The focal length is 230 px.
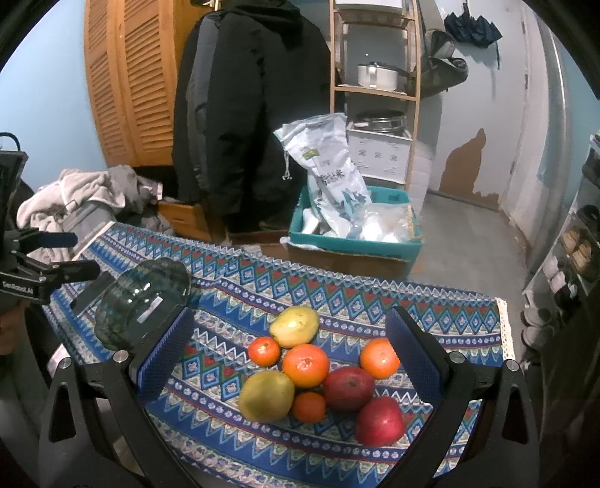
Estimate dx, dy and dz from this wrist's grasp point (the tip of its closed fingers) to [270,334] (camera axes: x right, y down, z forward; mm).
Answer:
(-32, 106, 211)

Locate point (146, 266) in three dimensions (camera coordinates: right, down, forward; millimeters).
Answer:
(-330, 54, 458)

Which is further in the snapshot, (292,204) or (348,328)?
(292,204)

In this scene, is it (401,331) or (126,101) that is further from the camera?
(126,101)

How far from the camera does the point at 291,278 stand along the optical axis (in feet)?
1.464

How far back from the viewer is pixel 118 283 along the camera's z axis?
42.1 centimetres

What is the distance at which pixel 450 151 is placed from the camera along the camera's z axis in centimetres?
121.8

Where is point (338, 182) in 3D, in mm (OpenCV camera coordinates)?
(138, -173, 644)

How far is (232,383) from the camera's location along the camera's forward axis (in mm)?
299

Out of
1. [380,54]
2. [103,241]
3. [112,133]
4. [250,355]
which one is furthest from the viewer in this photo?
[112,133]

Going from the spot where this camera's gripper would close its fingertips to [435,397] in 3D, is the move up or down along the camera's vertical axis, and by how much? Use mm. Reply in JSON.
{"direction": "down", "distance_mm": 18}

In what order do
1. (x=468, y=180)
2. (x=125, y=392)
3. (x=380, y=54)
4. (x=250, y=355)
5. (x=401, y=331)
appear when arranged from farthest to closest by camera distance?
(x=468, y=180) → (x=380, y=54) → (x=250, y=355) → (x=401, y=331) → (x=125, y=392)

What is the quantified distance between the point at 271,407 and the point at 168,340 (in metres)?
0.225

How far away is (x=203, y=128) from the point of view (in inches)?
24.08

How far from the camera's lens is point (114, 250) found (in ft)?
1.803

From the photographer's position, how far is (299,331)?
0.321 metres

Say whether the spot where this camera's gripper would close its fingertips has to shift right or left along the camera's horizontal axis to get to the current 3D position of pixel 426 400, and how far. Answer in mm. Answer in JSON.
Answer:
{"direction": "right", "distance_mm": 50}

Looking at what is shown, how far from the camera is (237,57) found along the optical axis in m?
0.489

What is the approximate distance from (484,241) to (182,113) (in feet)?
5.441

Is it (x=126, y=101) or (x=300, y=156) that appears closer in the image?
(x=300, y=156)

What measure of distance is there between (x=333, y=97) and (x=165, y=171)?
0.896m

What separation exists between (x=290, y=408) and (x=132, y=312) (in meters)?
0.378

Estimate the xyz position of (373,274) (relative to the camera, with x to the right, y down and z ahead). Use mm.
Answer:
(234, 89, 618)

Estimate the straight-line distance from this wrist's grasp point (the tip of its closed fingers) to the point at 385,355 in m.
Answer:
0.240

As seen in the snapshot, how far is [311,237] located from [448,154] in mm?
1360

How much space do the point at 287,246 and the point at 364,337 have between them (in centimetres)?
34.1

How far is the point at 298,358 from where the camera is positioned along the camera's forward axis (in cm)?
29.1
